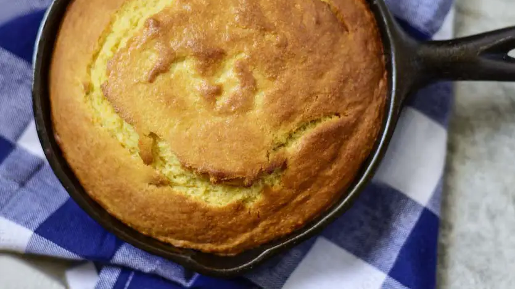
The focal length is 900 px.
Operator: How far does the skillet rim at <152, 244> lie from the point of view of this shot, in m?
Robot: Roughly 0.583 m
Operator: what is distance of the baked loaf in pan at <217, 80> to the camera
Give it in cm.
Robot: Roughly 55.3 cm
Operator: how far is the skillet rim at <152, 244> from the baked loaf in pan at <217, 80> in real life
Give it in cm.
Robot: Roughly 11.9 cm
